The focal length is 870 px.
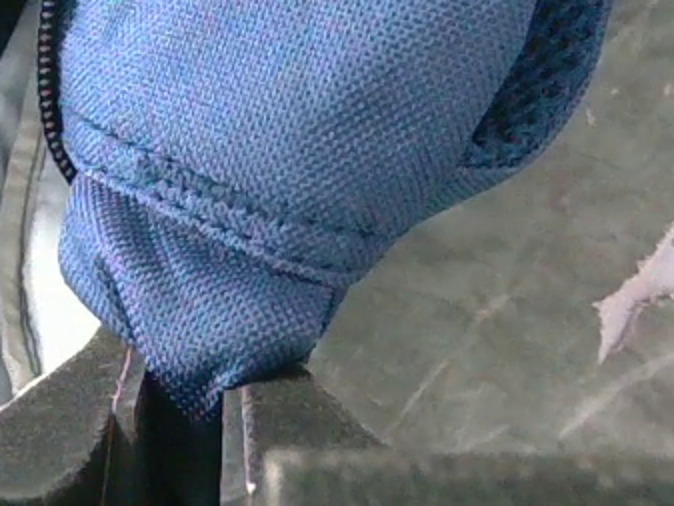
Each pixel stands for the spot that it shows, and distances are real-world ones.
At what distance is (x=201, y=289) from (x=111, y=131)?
2.5cm

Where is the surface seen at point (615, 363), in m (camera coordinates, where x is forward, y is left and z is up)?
(0.211, -0.063, -0.025)

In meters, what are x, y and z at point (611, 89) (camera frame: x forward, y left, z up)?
(0.225, -0.068, 0.042)

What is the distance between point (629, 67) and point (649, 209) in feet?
0.122

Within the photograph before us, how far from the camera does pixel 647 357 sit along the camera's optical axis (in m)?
0.206

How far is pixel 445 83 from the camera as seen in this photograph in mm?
102

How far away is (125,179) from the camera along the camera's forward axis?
0.355 ft

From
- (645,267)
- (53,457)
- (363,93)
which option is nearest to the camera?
(53,457)

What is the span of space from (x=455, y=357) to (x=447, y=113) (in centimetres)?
14.4

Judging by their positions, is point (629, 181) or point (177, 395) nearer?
point (177, 395)

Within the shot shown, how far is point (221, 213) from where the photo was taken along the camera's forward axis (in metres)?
0.104

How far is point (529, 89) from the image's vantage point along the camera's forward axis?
118 mm

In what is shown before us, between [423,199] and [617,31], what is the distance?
0.140 meters

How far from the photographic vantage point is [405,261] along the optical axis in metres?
0.259

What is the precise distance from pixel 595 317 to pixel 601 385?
0.016 meters

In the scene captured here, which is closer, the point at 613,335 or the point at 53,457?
the point at 53,457

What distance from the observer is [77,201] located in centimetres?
11.4

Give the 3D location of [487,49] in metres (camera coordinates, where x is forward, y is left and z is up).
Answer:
(0.103, -0.017, 0.024)

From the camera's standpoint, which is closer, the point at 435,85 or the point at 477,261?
the point at 435,85

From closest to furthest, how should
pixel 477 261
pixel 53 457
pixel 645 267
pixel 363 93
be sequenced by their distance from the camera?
pixel 53 457 < pixel 363 93 < pixel 645 267 < pixel 477 261

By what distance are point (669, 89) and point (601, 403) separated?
0.076 m

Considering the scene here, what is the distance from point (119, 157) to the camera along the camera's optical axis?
0.109m

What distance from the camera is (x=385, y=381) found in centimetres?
25.5
